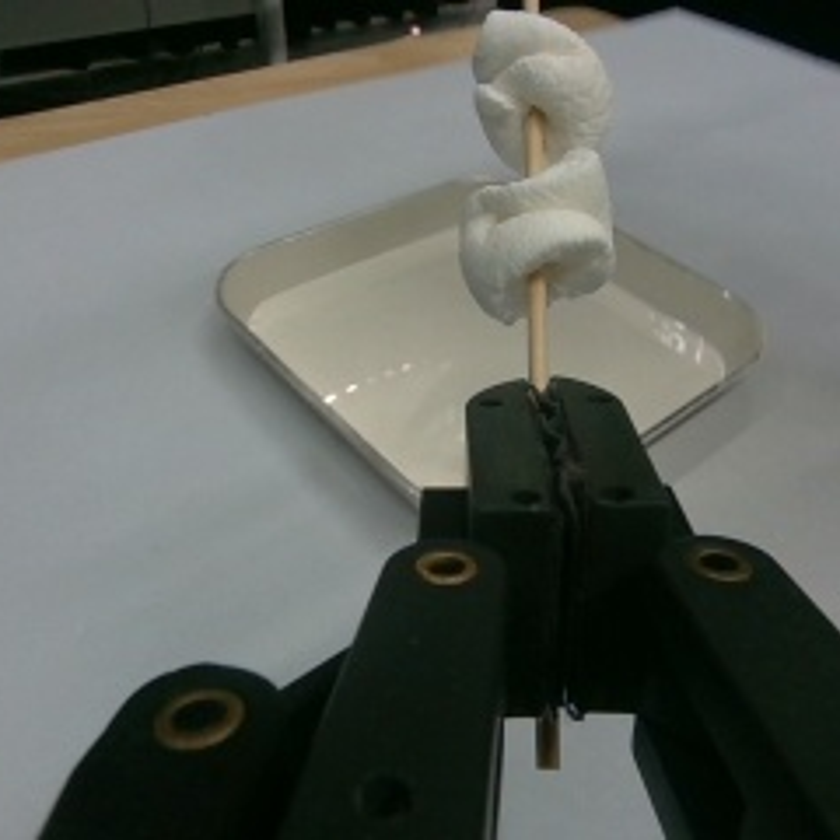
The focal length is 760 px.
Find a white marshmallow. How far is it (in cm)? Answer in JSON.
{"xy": [540, 71], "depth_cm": 16.2}
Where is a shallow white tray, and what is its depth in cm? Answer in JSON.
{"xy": [344, 299], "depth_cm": 28.7}
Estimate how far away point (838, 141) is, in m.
0.43
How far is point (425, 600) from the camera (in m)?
0.07
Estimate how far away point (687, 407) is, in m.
0.23
